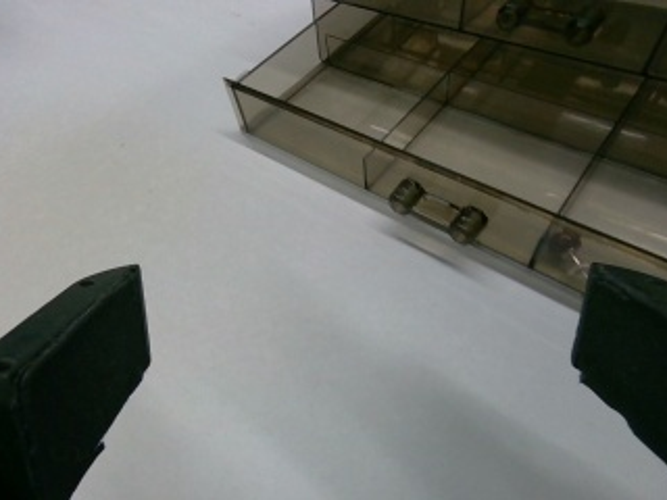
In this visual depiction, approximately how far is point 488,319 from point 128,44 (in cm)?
29.2

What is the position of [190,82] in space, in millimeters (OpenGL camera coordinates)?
(-84, 98, -262)

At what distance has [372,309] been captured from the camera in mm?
159

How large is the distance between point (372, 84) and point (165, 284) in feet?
0.48

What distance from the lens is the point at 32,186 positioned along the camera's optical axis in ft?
0.72

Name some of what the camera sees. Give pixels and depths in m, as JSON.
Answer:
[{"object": "small bar handle", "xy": [438, 211], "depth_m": 0.163}]

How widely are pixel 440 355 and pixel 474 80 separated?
0.13m

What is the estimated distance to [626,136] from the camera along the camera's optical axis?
0.595 feet

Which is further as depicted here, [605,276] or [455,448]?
[455,448]

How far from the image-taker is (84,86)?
274 millimetres

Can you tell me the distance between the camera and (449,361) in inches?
5.70

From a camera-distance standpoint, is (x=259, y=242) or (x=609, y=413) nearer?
(x=609, y=413)

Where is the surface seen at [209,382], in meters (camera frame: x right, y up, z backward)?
(-0.041, -0.044, -0.148)

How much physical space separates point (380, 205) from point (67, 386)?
142mm

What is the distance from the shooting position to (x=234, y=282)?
0.17 meters

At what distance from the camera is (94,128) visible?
244 mm

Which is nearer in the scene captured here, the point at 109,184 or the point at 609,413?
the point at 609,413

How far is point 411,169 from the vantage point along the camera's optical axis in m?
0.16
